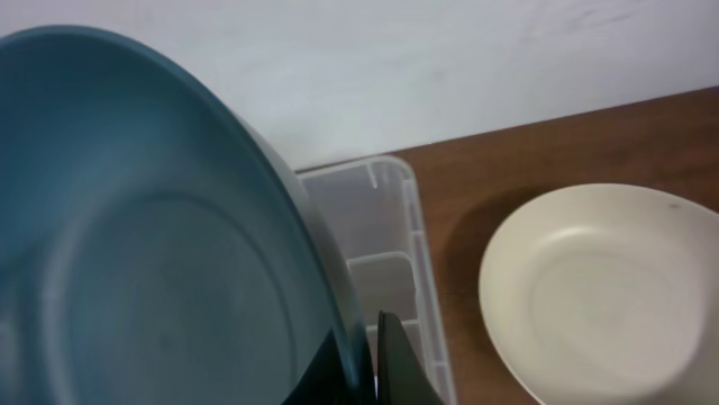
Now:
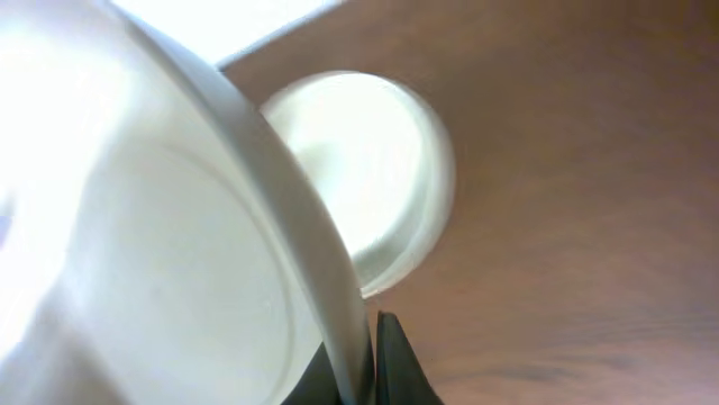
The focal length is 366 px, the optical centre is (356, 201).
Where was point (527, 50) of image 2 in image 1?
out of view
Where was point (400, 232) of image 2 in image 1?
[689, 382]
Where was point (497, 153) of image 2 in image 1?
out of view
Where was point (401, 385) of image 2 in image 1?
on the gripper
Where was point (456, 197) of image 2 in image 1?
out of view
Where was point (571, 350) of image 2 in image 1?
out of view
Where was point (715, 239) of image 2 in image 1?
out of view
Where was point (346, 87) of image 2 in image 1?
[615, 200]
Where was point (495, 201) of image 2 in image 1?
out of view
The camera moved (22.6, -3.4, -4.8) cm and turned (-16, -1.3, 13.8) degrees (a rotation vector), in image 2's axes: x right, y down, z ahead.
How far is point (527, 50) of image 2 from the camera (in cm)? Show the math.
Same point in image 1: out of view, so can't triangulate
Depth by eye ≈ 32.2 cm
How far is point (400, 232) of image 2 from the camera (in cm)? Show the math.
Same point in image 1: (689, 382)
Lens distortion: small
Without the rotation = (689, 382) rotated by (16, 1.3, -13.8) degrees = (703, 192)
Shift in x = 703 - 400 = 303 px
Pixels from centre = 703 - 356 = 347 px
Depth = (focal length * move right - pixels from centre * move ahead) / shift = (366 * 22.6 - 347 * (-4.8)) / 303 = (8271.6 - (-1665.6)) / 303 = 9937.2 / 303 = 32.8 cm
